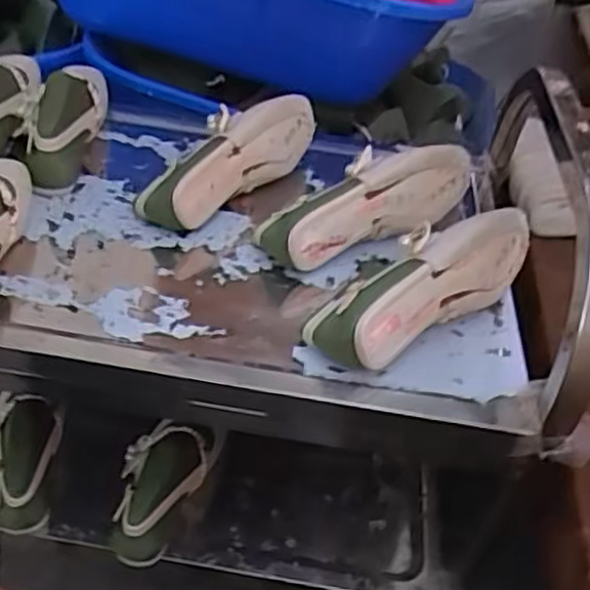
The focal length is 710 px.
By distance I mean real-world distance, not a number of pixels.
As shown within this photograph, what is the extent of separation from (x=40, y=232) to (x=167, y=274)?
151mm

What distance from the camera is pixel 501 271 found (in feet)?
2.066

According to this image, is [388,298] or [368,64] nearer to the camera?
[388,298]

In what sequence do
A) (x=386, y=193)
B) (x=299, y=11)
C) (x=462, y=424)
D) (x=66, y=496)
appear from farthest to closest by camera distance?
1. (x=299, y=11)
2. (x=66, y=496)
3. (x=386, y=193)
4. (x=462, y=424)

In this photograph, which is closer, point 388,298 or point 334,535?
point 388,298

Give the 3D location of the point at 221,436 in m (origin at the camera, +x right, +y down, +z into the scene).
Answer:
(-0.084, 0.162, 0.797)

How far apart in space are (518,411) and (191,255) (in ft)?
1.104

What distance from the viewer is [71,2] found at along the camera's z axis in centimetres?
101.8

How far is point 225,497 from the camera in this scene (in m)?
0.816

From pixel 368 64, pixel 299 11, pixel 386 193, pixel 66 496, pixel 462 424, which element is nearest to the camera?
pixel 462 424

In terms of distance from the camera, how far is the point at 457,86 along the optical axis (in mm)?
1242

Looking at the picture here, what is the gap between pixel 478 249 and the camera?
0.594 meters

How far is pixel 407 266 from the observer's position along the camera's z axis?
58.6 centimetres

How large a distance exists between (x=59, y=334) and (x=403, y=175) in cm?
35.5

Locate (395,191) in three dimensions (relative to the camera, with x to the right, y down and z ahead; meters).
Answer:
(0.097, -0.100, 0.693)

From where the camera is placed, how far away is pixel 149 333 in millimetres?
598

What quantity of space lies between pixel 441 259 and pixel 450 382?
10.1cm

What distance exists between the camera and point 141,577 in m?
0.922

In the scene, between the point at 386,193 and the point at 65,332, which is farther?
the point at 386,193

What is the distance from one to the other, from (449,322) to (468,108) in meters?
0.651

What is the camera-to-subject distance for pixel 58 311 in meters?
0.604

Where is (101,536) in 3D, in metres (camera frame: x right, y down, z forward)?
(-0.204, 0.256, 0.726)

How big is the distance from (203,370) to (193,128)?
0.424 m
